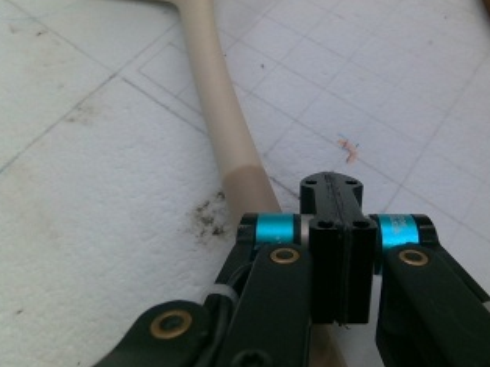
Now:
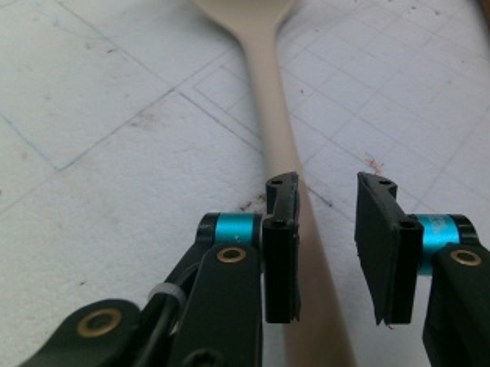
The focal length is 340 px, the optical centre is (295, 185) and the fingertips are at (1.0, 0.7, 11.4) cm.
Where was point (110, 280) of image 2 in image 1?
[51, 305]
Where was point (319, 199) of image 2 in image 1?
[286, 191]
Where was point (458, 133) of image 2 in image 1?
[441, 102]
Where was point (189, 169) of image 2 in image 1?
[137, 167]
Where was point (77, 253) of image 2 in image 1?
[11, 277]
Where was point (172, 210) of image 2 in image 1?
[119, 217]
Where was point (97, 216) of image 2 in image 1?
[33, 231]
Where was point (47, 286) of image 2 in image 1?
out of view
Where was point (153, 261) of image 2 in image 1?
[100, 279]
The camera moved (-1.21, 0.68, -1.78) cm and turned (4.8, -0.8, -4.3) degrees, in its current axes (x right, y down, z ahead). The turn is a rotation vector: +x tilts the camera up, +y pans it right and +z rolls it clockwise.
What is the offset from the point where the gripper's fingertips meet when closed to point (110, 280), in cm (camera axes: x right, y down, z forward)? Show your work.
Match in image 1: (51, 305)
Lens distortion: small
With the camera's turn undone = (51, 305) rotated by (-4.8, 0.8, 4.3) degrees = (41, 317)
Disparity in x = 41 − 110 = -69 px
Pixels from centre = 41 − 295 = -254 px
Depth = (focal length × move right − pixels from centre × move ahead) ÷ disparity = (340 × (-1.21) − (-254) × (-1.78)) ÷ (-69) = (-411.4 − 452.12) ÷ (-69) = -863.52 ÷ (-69) = 12.5 cm
Right of the camera = (x − centre x) × depth ÷ focal length = (110 − 295) × 12.5 ÷ 340 = -6.8 cm
Down from the camera = (y − centre y) × depth ÷ focal length = (280 − 185) × 12.5 ÷ 340 = 3.5 cm
Offset = (right, down, depth) − fingertips = (-6.8, 3.5, 12.5) − (1.0, 0.7, 11.4) = (-7.8, 2.8, 1.1) cm
If I closed now, would that point be between the fingertips? no
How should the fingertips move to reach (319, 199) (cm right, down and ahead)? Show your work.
Match in image 1: (286, 191)
Lens distortion: small
With the camera's turn undone = (286, 191) rotated by (-4.8, 0.8, 4.3) degrees = (289, 219)
Disparity in x = 289 − 319 = -30 px
Pixels from centre = 289 − 295 = -6 px
Depth = (focal length × move right − pixels from centre × move ahead) ÷ disparity = (340 × (-1.21) − (-6) × (-1.78)) ÷ (-30) = (-411.4 − 10.68) ÷ (-30) = -422.08 ÷ (-30) = 14.1 cm
Right of the camera = (x − centre x) × depth ÷ focal length = (319 − 295) × 14.1 ÷ 340 = 1.0 cm
Down from the camera = (y − centre y) × depth ÷ focal length = (199 − 185) × 14.1 ÷ 340 = 0.6 cm
Offset = (right, down, depth) − fingertips = (1.0, 0.6, 14.1) − (1.0, 0.7, 11.4) = (0.0, -0.1, 2.7) cm
If I closed now, would that point be between the fingertips? no
